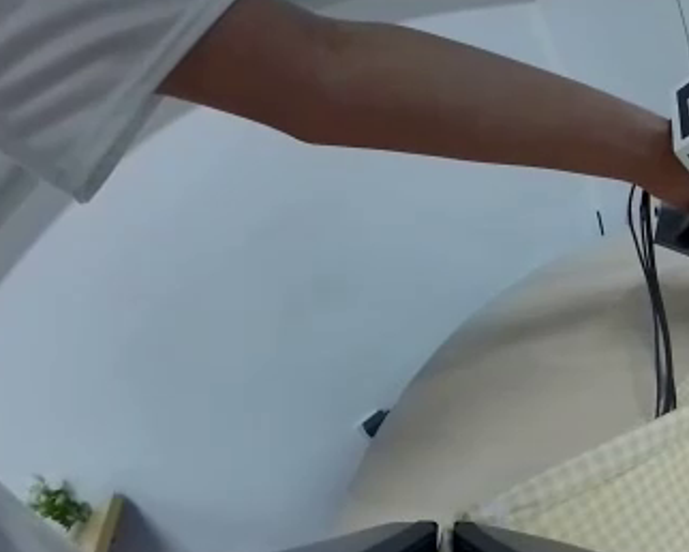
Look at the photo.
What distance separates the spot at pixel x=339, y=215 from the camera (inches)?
Around 31.1 inches.
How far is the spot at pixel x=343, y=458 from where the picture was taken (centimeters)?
Around 87.6 centimeters.
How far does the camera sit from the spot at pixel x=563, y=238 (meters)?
Around 0.912 meters.
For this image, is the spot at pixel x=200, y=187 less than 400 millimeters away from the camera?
No.
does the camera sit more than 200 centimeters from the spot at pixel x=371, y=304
No.
